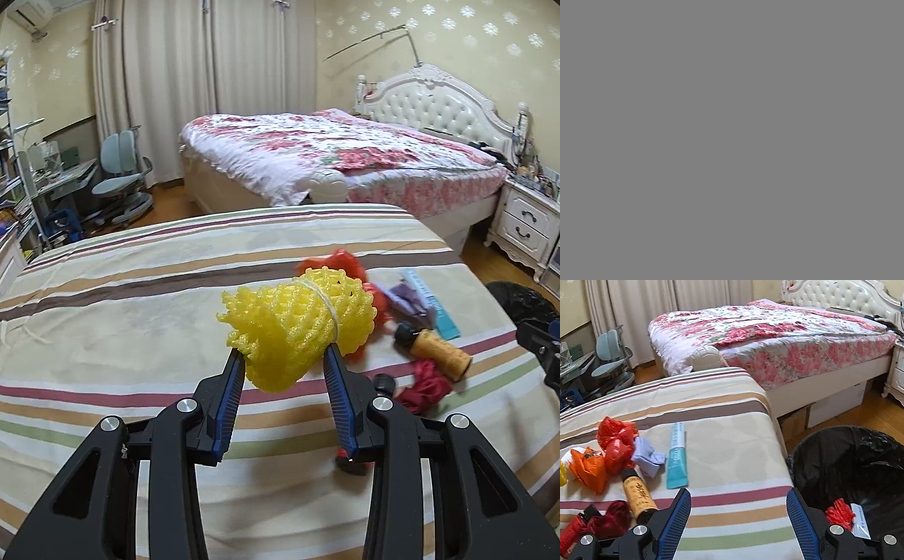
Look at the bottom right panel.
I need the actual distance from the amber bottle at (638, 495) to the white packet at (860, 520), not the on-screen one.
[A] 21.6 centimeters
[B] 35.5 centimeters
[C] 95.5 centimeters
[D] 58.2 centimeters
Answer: B
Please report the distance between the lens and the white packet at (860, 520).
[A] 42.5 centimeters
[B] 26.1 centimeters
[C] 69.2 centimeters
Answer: B
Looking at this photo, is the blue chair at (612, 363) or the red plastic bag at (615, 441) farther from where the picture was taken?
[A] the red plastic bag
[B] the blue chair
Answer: B
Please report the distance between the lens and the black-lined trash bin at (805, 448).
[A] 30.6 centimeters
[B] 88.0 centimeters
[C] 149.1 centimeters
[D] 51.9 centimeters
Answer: A
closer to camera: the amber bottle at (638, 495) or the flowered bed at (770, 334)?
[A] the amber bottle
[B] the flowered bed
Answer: A
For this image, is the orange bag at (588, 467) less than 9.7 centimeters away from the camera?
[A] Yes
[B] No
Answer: B
